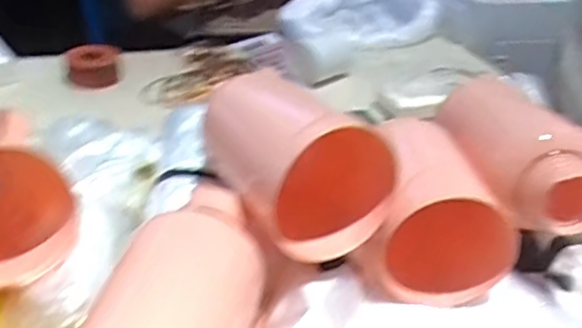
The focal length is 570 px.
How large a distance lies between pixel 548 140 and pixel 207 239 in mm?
381

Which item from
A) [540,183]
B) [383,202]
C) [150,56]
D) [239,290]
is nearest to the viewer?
[239,290]

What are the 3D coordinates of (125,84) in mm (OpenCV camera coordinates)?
(-301, -145, 1046)

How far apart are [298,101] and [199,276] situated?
18.7cm

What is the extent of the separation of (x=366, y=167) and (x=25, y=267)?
12.94 inches

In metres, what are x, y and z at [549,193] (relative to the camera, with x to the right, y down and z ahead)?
(0.258, 0.029, 0.573)

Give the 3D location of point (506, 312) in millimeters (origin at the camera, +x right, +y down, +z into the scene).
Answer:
(216, 149, 575)

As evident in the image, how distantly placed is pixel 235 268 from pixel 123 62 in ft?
2.28

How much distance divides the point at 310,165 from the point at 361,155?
4.7 centimetres

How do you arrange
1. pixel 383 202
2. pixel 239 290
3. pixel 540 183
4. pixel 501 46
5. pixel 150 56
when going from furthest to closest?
pixel 501 46 → pixel 150 56 → pixel 540 183 → pixel 383 202 → pixel 239 290

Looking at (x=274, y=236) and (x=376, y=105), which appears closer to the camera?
(x=274, y=236)

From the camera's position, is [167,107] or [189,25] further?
[189,25]

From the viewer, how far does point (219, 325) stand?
0.48m

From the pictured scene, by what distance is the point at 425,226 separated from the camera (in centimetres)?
56.3

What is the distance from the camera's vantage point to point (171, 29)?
1389 millimetres

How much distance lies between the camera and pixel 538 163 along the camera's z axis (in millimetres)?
606

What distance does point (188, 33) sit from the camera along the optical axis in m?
1.41

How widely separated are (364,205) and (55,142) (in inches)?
16.42

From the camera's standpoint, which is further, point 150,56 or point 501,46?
point 501,46

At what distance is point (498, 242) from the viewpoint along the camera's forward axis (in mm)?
561

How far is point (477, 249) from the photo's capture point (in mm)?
573

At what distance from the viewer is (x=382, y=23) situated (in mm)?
1717

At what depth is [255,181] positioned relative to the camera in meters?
0.54
